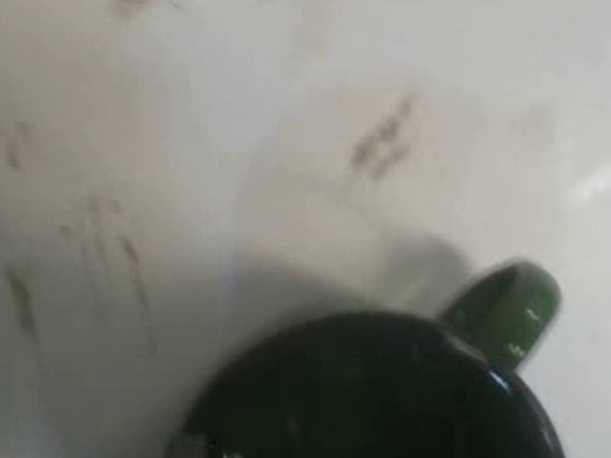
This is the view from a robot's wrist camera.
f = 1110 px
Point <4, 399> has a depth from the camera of 321 mm.
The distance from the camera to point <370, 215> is 327 mm.
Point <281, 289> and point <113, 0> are 95 mm apart.
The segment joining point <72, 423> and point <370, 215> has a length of 107 mm.
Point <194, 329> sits 325 mm from the camera.
